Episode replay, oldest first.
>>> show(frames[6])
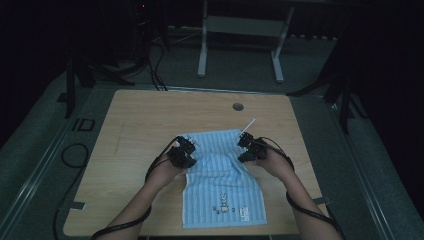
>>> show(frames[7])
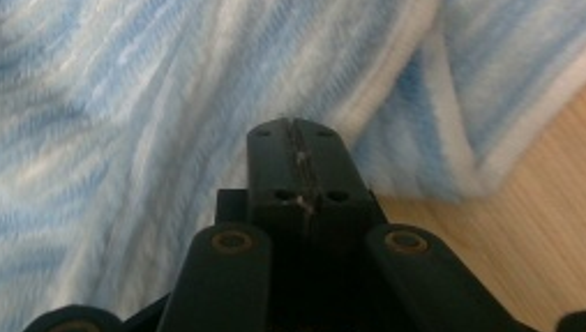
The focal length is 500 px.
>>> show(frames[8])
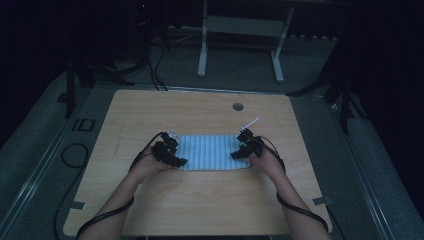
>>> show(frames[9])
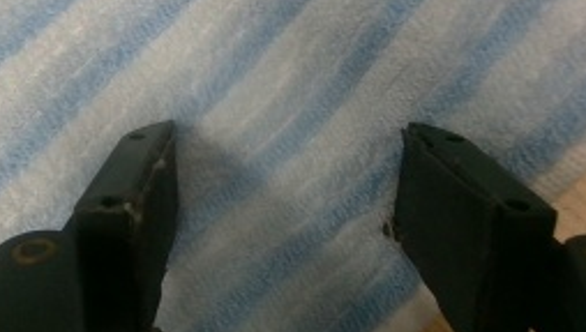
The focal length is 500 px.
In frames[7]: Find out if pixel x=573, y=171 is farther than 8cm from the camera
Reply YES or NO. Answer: YES.
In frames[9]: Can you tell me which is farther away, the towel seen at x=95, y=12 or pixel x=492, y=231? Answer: The towel seen at x=95, y=12.
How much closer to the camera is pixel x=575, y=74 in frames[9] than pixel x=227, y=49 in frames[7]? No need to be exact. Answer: 2cm.
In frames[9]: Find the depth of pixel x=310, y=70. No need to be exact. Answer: 10cm.
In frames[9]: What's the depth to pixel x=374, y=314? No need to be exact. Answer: 10cm.
